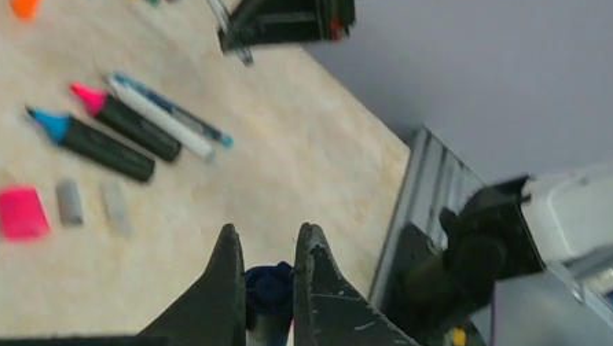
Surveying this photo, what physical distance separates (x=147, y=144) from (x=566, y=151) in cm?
56.0

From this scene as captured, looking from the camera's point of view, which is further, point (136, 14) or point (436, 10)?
point (436, 10)

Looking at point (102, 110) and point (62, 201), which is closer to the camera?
point (62, 201)

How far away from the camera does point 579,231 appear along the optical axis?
45.1 centimetres

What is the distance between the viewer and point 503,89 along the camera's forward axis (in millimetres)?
760

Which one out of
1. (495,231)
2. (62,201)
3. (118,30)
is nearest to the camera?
(62,201)

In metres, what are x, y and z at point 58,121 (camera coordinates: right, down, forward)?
(-0.173, -0.036, 0.404)

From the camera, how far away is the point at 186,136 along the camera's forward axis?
1.604 ft

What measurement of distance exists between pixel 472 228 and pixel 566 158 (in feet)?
1.223

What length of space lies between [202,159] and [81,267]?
0.515 feet

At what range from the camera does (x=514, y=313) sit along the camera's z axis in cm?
67.9

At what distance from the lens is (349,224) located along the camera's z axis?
58.5 centimetres

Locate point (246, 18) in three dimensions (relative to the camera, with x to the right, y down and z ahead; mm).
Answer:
(-46, -117, 446)

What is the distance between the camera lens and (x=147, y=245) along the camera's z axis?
16.24 inches

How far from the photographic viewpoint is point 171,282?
40.8 centimetres

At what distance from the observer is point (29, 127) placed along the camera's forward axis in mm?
403

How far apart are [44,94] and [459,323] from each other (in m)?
0.396

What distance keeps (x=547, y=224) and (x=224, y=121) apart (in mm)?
287

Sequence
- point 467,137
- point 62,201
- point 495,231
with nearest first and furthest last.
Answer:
point 62,201 → point 495,231 → point 467,137

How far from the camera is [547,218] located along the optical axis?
45.4cm

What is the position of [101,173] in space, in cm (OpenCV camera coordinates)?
(-14.8, 0.0, 42.0)

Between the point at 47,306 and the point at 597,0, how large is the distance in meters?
0.645

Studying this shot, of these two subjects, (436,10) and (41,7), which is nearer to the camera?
(41,7)
